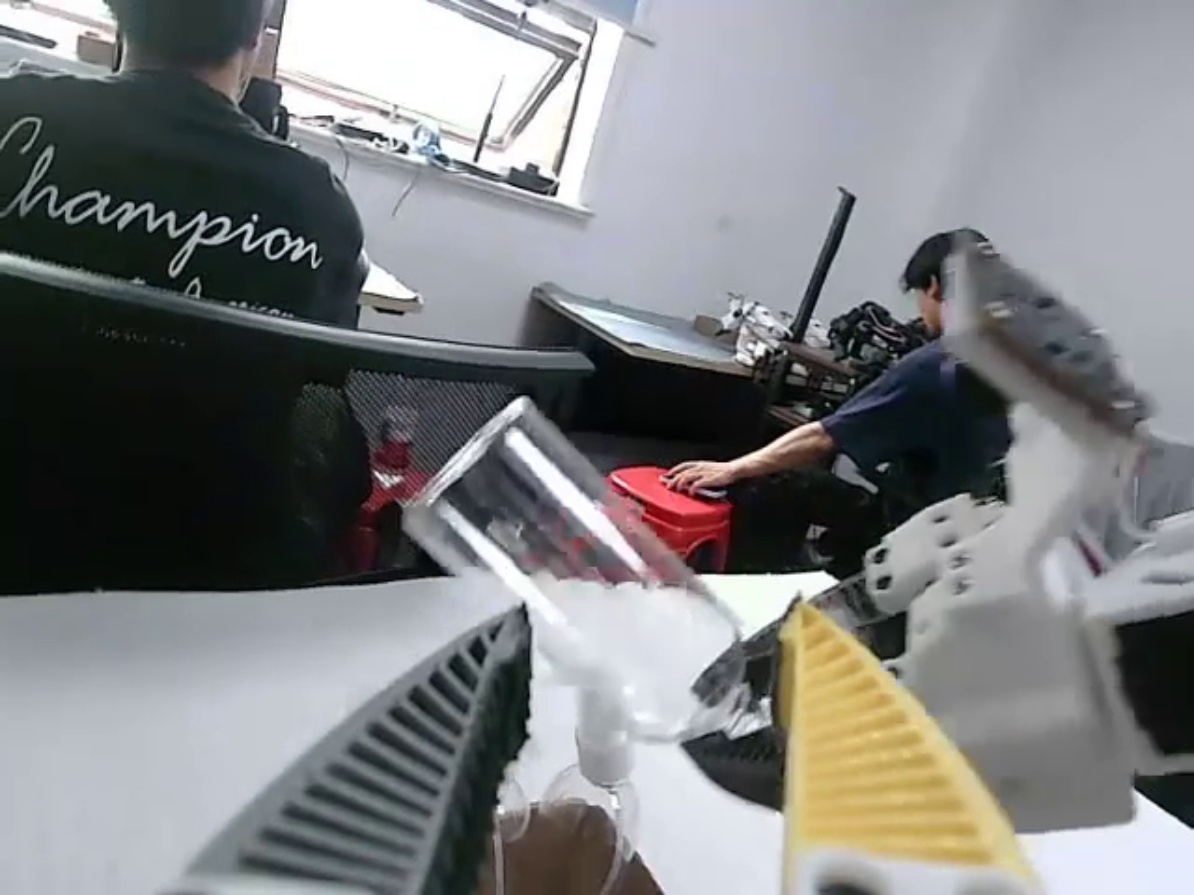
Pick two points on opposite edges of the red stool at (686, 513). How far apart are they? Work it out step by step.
Real span: about 28.0 cm
Opposite edges: (638, 468), (727, 551)
Span in the image = sqrt((727 - 638)^2 + (551 - 468)^2) = 122 px
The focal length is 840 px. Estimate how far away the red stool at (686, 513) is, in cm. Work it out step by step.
Distance = focal length * real span / span in the image = 840 * 28.0 / 122 = 192.8 cm
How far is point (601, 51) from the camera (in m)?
2.512
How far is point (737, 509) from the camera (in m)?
1.914
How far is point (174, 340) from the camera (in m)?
0.497
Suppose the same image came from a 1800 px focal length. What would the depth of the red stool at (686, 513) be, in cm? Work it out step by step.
Distance = focal length * real span / span in the image = 1800 * 28.0 / 122 = 413.1 cm
